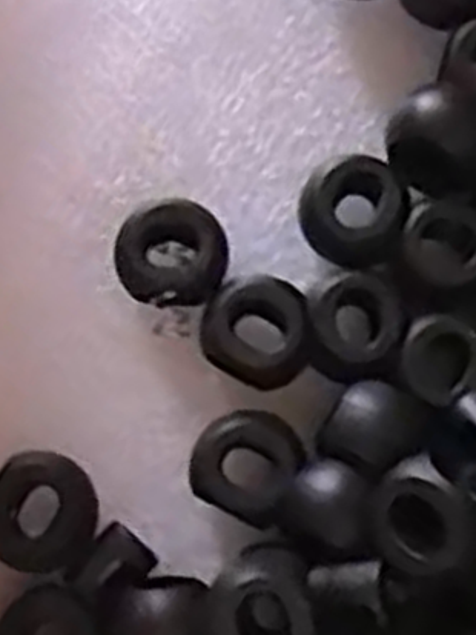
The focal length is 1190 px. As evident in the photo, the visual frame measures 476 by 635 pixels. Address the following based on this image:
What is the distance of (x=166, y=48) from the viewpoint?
0.206 m

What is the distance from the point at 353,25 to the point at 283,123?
2.1 cm

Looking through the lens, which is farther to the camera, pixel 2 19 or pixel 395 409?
pixel 2 19

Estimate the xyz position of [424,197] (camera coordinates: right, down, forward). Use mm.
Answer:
(30, -19, 188)

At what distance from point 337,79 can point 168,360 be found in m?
0.057

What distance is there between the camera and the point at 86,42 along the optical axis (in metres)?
0.206

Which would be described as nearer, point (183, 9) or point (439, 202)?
point (439, 202)

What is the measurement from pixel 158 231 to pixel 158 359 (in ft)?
0.069

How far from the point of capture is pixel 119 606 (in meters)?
0.173

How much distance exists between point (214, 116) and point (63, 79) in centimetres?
2.6

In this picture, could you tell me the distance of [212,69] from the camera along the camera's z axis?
20.5 cm

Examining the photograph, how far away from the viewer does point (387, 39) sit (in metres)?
0.206

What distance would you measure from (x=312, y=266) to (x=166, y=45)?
46 millimetres

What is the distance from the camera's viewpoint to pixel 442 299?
185mm

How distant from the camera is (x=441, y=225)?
0.187 m

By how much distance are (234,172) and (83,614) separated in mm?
76

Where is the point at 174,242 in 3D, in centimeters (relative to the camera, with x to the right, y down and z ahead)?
(-1.0, -1.2, 18.6)

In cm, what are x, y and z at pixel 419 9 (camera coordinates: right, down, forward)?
(3.1, -5.2, 20.1)

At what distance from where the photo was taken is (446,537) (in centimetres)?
15.8

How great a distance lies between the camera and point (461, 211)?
186mm
